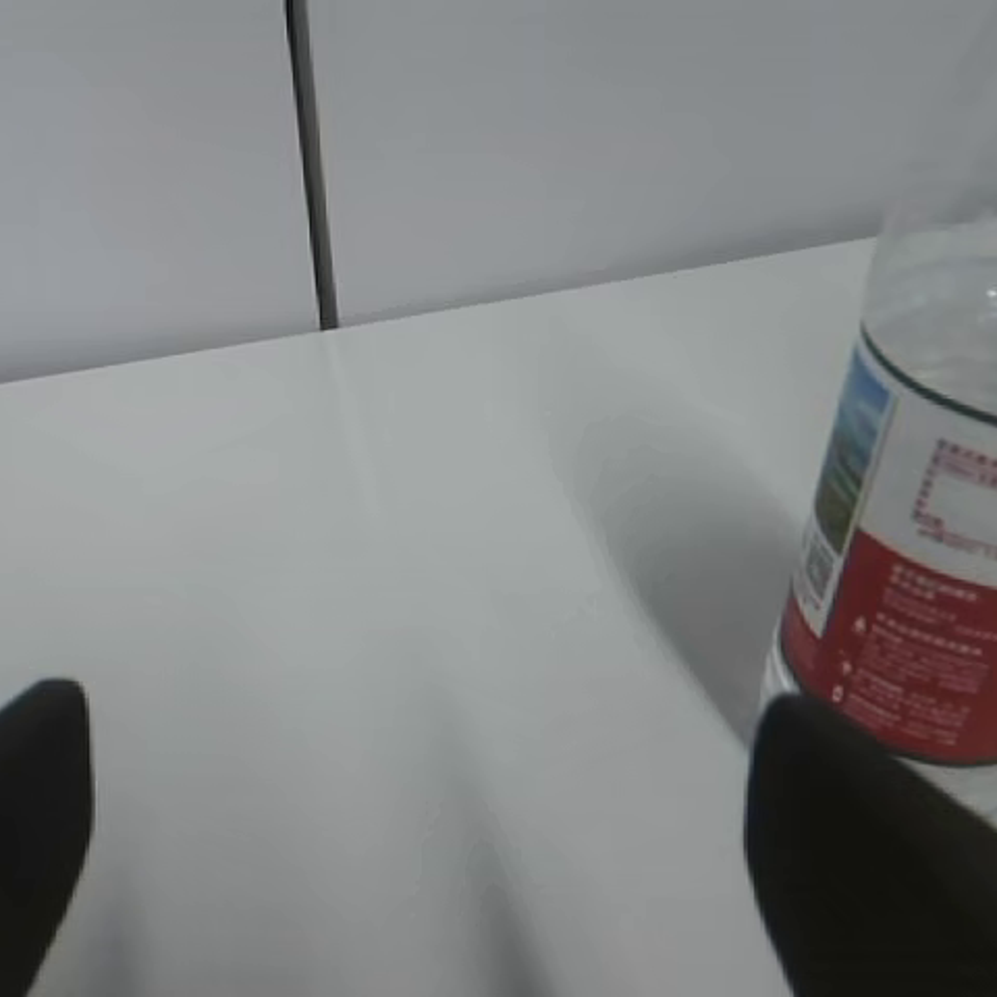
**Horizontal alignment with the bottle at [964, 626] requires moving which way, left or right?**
right

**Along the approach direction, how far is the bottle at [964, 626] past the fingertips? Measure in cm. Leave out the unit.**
7.5

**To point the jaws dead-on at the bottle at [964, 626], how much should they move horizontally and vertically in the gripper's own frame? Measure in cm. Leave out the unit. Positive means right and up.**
10.5, -2.9

